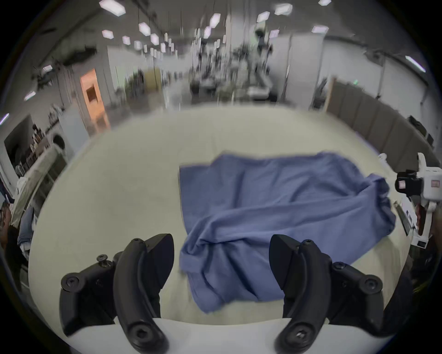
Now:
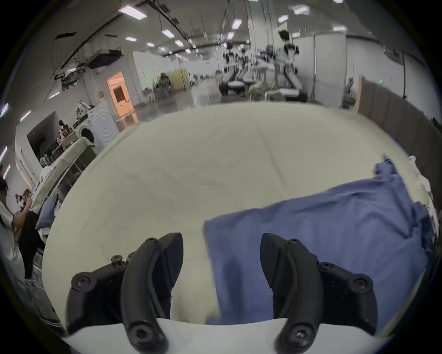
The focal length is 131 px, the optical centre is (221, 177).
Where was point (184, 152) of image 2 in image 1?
[138, 161]
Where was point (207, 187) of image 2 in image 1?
[152, 192]
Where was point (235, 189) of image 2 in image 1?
[172, 194]
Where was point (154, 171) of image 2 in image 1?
[114, 179]
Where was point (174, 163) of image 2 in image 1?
[130, 172]
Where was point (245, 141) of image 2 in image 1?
[191, 149]
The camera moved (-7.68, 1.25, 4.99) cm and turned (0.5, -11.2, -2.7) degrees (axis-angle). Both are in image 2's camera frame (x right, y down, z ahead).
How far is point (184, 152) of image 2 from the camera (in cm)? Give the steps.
Match in image 1: (138, 161)
Lens distortion: too large to triangulate
Depth by eye: about 34.2 cm
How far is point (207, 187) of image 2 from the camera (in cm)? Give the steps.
Match in image 1: (152, 192)
Lens distortion: too large to triangulate
Depth by eye: about 24.2 cm
